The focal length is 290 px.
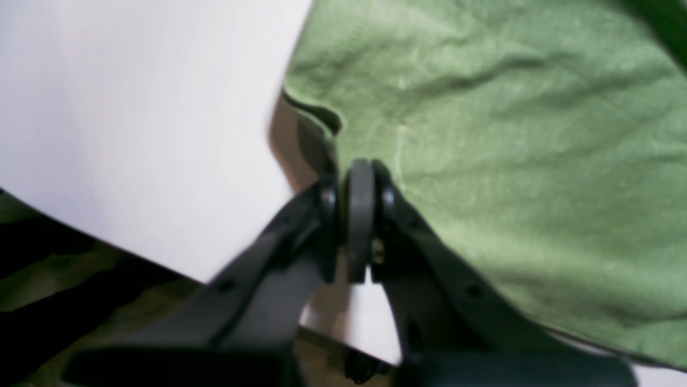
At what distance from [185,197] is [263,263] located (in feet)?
0.225

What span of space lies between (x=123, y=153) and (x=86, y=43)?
0.044 metres

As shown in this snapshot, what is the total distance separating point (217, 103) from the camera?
11.4cm

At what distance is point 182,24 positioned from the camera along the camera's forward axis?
111 mm

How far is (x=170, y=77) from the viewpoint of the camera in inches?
4.45

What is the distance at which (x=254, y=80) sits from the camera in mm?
113

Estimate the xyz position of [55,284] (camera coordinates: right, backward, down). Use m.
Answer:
(-0.745, -0.725, 0.223)

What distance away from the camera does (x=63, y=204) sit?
0.118m

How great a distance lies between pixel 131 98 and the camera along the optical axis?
114mm

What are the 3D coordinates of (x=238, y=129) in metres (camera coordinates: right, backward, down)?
(-0.044, -0.115, -0.027)

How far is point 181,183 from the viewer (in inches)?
4.61

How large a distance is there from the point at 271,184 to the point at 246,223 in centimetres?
1.9

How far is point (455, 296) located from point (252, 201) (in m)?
0.086

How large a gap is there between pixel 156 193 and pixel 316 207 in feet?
0.237

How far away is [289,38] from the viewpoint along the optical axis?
112 millimetres

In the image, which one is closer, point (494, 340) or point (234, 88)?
point (494, 340)

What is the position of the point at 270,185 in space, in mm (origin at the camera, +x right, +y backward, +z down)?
(-32, -117, -5)

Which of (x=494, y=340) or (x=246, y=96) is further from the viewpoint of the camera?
(x=246, y=96)

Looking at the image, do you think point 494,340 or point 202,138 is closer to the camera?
point 494,340

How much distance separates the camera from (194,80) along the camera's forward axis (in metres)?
0.113

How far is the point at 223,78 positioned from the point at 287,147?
0.119 feet
